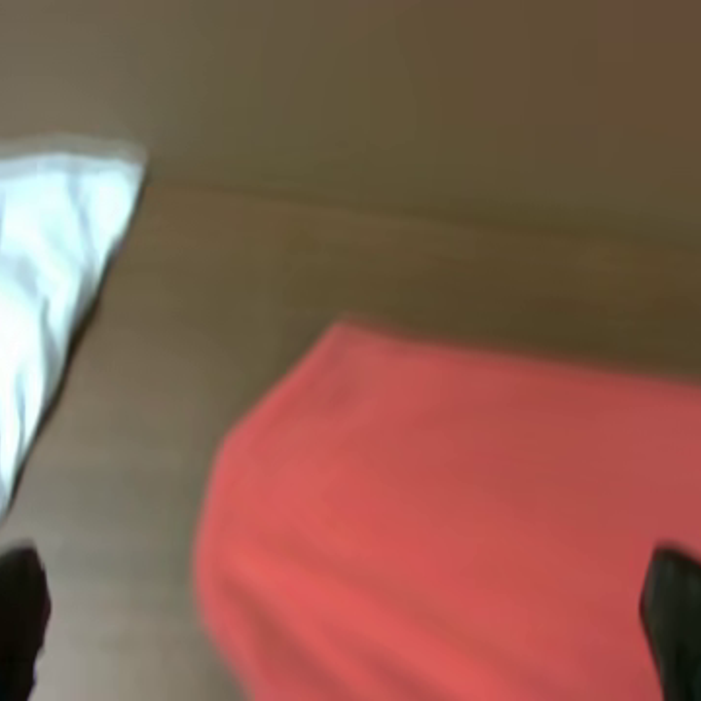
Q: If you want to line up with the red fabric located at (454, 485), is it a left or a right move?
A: right
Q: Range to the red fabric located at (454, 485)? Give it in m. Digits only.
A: 0.338
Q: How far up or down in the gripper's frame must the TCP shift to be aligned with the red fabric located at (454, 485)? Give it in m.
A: 0.141 down
